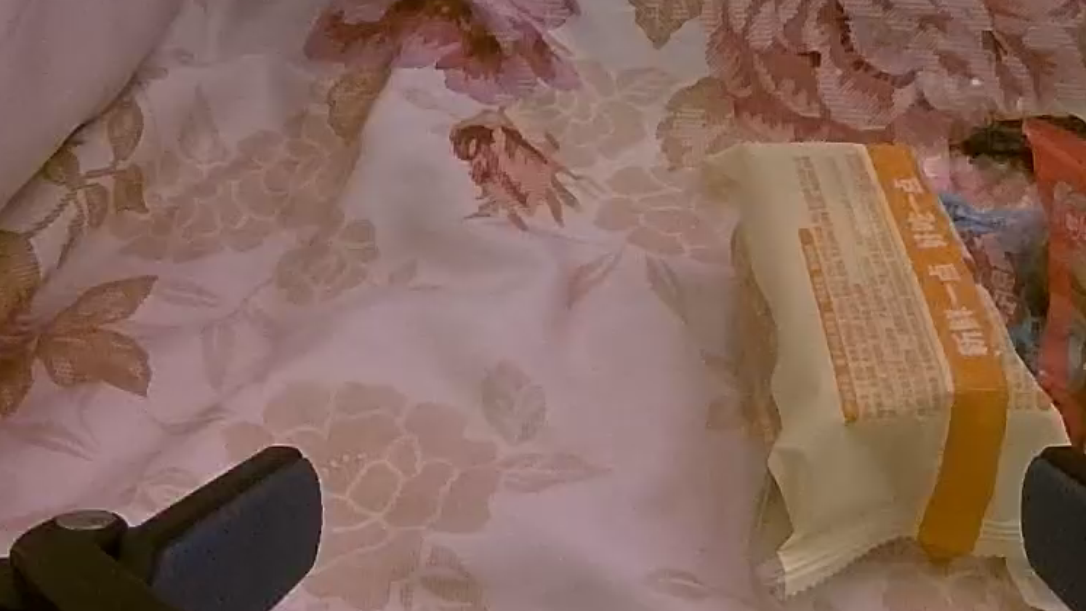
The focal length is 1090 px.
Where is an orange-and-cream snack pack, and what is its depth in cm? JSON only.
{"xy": [913, 424], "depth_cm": 22.4}
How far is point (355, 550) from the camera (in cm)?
22.1
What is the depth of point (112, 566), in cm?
8.1
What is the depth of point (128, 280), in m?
0.30
